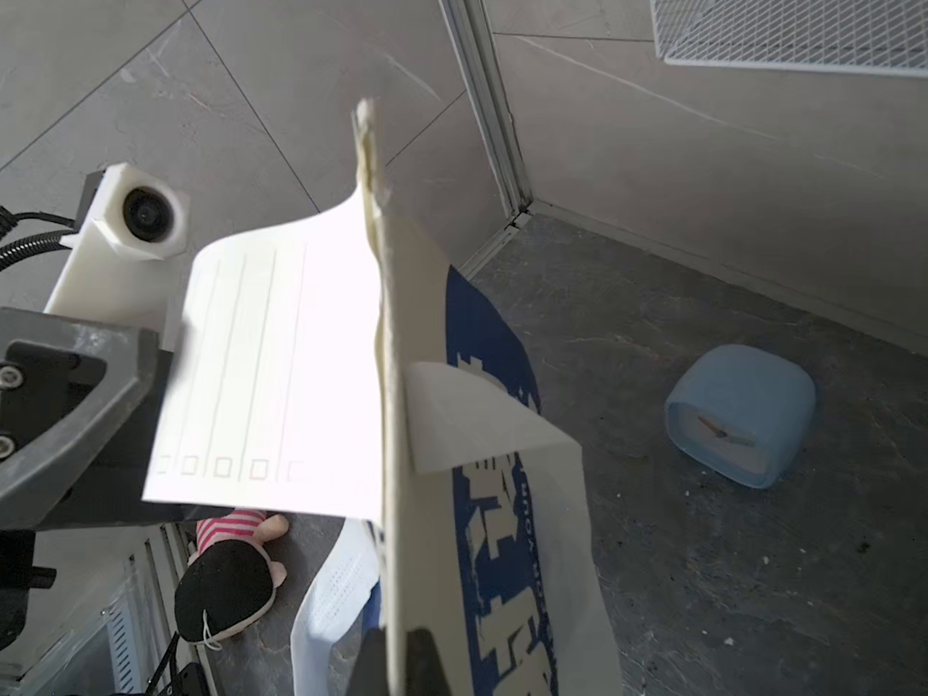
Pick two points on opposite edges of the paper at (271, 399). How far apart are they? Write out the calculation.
Physical size ≈ 6.9 cm
Edges: (261, 509), (287, 224)
Size in pixels = sqrt((287 - 261)^2 + (509 - 224)^2) = 286 px
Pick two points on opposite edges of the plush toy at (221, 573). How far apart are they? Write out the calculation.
Physical size ≈ 10.0 cm
Edges: (189, 563), (275, 591)
Size in pixels = sqrt((275 - 189)^2 + (591 - 563)^2) = 90 px
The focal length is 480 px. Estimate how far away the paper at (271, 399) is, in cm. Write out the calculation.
Depth = focal length * physical size / size in pixels = 480 * 6.9 / 286 = 11.6 cm
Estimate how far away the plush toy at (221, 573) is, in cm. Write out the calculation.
Depth = focal length * physical size / size in pixels = 480 * 10.0 / 90 = 53.3 cm
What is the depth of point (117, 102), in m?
0.477
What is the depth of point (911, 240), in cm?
39.9
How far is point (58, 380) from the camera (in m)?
0.138
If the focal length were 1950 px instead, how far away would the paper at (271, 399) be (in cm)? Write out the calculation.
Depth = focal length * physical size / size in pixels = 1950 * 6.9 / 286 = 47.0 cm
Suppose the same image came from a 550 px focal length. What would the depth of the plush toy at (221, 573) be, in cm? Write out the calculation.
Depth = focal length * physical size / size in pixels = 550 * 10.0 / 90 = 61.1 cm
